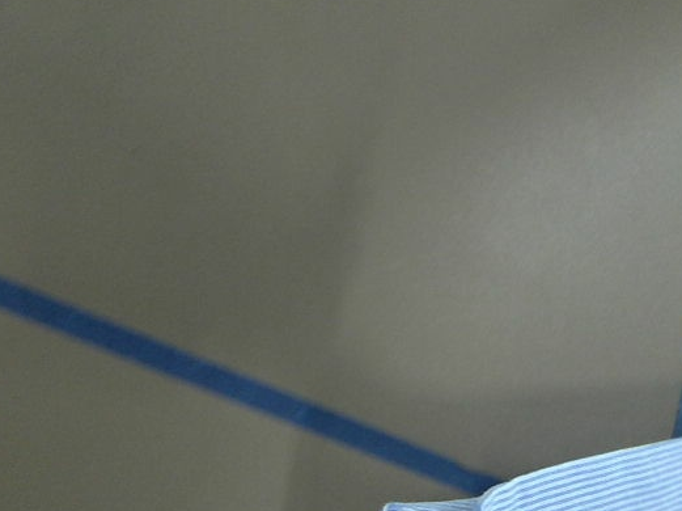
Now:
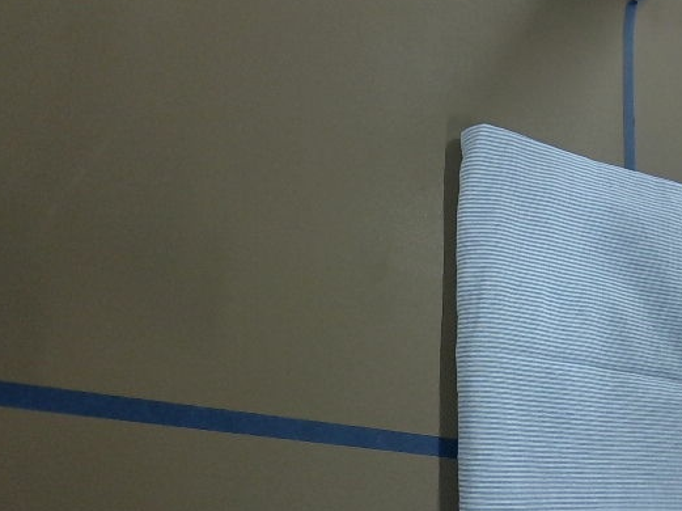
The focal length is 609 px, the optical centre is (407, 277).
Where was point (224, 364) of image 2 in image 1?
[131, 257]
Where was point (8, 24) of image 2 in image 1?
out of view
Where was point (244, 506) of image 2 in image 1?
[107, 435]
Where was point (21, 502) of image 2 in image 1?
out of view
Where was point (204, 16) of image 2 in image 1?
out of view
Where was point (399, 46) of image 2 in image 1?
out of view
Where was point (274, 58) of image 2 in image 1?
out of view
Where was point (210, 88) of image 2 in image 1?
out of view
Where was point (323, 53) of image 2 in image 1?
out of view
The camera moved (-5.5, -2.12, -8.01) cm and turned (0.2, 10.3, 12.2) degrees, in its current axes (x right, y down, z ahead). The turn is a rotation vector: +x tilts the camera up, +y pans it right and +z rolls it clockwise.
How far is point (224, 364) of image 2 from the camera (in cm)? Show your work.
Match in image 1: (131, 257)
Lens distortion: small
Corrected for the turn = (131, 257) rotated by (-0.2, -10.3, -12.2) degrees = (-11, 335)
Shift in x = -11 - 224 = -235 px
Pixels from centre = -11 - 407 = -418 px
Depth = (focal length * move right - pixels from centre * move ahead) / shift = (609 * (-5.5) - (-418) * (-8.01)) / (-235) = (-3349.5 - 3348.18) / (-235) = -6697.68 / (-235) = 28.5 cm
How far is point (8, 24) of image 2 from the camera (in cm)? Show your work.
Match in image 1: out of view, so can't triangulate
Depth by eye: about 28.3 cm
